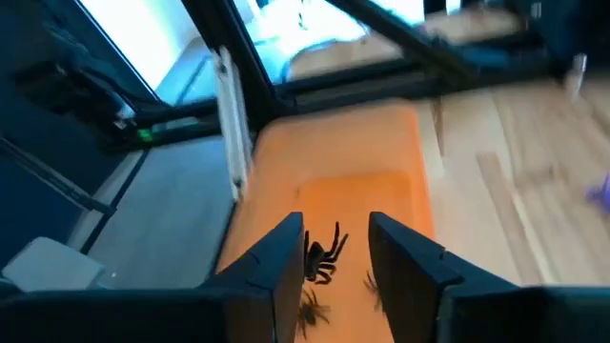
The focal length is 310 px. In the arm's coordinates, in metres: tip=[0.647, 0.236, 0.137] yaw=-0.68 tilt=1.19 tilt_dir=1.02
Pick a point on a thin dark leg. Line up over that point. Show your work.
Thin dark leg: pixel (325, 275)
Spot straight below the gripper: (394, 340)
Offset right in the image ≈ -0.042 m
Offset up in the image ≈ 0.049 m
Image right, in the arm's axes = (cos(yaw), sin(yaw)) = (cos(-0.68), sin(-0.68)) = (0.778, -0.629)
Image up, in the arm's axes = (-sin(yaw), cos(yaw)) = (0.629, 0.778)
Move = offset right · image right + offset up · image up = -0.042 · (0.778, -0.629) + 0.049 · (0.629, 0.778) = (-0.002, 0.065) m
Goal = tip + move = (0.647, 0.236) + (-0.002, 0.065) = (0.645, 0.301) m
Distance to move = √((-0.002)² + 0.065²) = 0.065 m
Already lined up (within 0.02 m)? 0.065 ≥ 0.02, so no
